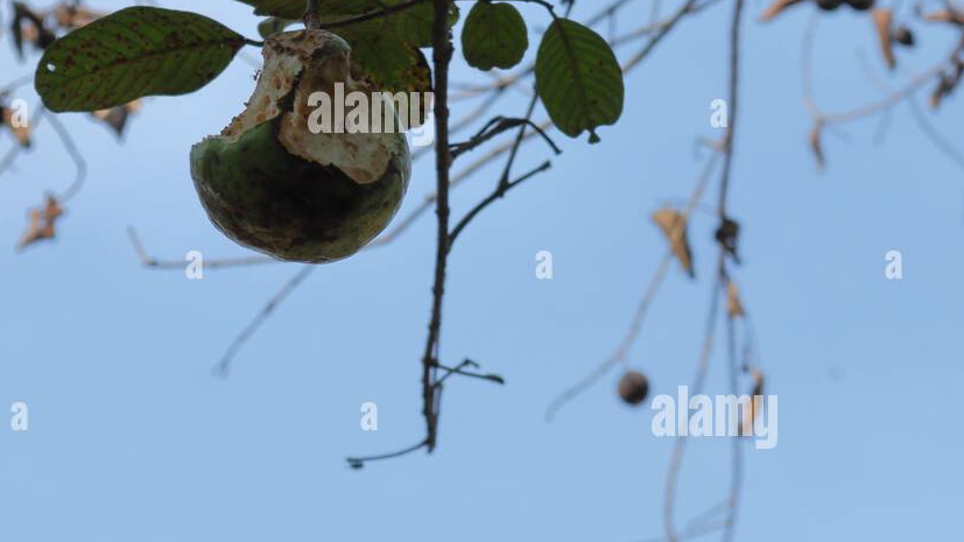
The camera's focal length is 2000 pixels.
The photo places point (x=415, y=26) at a depth of 68.5 cm.
The camera sees the leaf with brown spots at (x=133, y=58) at a depth of 63.7 cm.
Measured from the camera, the guava fruit at (x=304, y=156) is 60.6 cm away.
Seen from the camera, point (x=298, y=173) lies at a depth of 60.2 cm.
From the lens, point (x=315, y=206) is about 60.4 cm away.
The leaf with brown spots at (x=133, y=58) and the guava fruit at (x=304, y=156) sit about 7.1 cm from each other.
